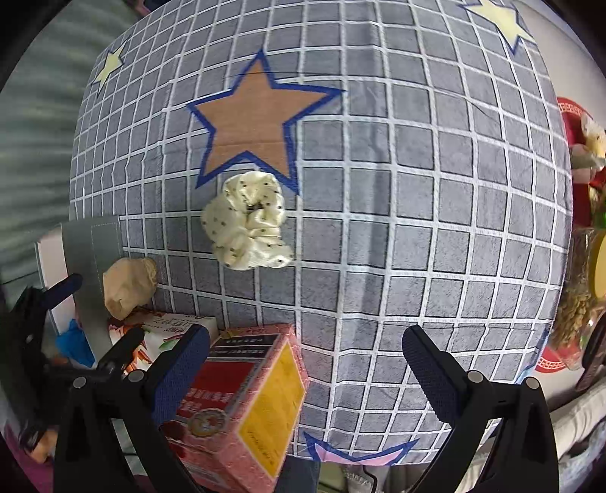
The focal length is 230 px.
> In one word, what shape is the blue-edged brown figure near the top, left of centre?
Star
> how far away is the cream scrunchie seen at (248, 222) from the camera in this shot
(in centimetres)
16 cm.
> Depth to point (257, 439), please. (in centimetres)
11 cm.
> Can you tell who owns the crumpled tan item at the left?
No, I can't tell who owns it from the photo.
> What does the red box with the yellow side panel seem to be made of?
It seems to be made of cardboard.
